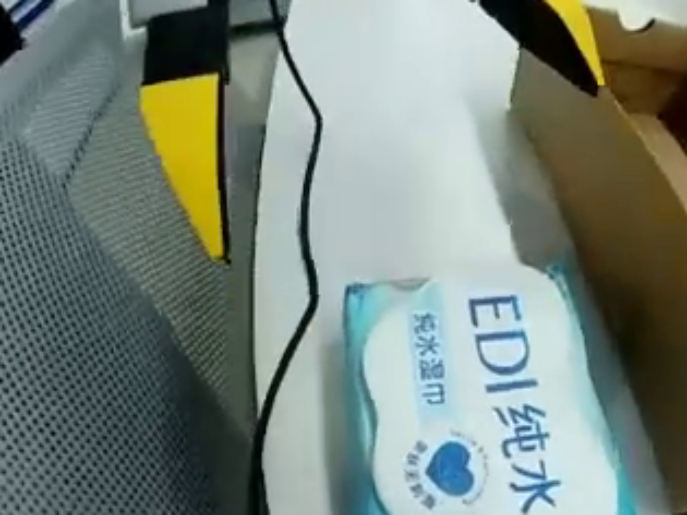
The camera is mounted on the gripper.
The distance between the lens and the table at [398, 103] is 33 cm.
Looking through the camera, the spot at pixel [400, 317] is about 15 cm away.
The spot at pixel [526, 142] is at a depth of 29 cm.
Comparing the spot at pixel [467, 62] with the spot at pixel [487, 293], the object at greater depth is the spot at pixel [467, 62].
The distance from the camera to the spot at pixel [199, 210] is 11 cm.
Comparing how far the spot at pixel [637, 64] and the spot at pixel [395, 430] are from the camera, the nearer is the spot at pixel [395, 430].
